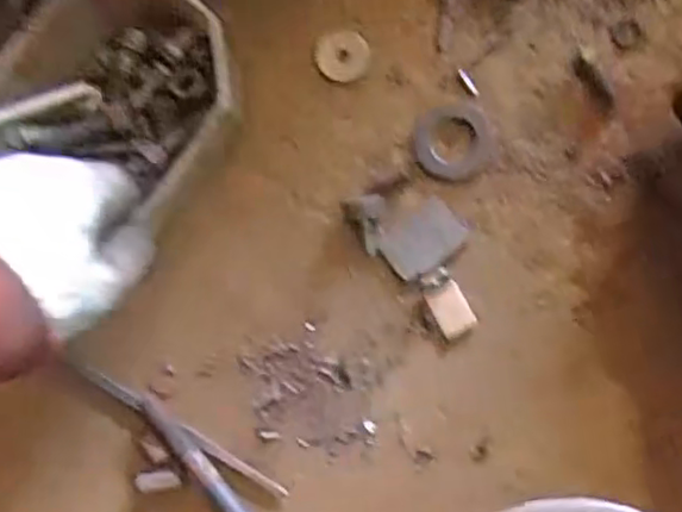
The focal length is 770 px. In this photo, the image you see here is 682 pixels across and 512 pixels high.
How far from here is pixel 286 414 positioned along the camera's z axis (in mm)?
451

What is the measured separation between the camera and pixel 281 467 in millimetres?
447

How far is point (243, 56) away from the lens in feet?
1.514

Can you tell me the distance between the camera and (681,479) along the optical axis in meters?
0.409

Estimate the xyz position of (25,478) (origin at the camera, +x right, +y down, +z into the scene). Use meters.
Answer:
(-0.190, 0.134, 0.475)

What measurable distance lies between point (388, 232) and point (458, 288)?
0.051 m

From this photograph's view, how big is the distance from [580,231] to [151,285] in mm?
249

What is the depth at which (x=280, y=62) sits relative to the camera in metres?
0.463

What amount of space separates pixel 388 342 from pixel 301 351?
5.2 centimetres

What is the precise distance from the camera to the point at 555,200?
1.424ft

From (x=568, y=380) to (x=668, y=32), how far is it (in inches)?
7.86

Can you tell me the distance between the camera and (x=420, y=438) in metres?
0.434

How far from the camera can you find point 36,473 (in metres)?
0.472

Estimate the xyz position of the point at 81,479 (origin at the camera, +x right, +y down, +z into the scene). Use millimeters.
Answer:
(-152, 131, 461)

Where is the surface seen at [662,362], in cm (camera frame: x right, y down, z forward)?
(17.6, 5.8, 41.7)

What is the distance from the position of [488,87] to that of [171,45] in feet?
0.611

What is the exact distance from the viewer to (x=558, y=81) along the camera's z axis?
43.3cm

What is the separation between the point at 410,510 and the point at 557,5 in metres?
0.296
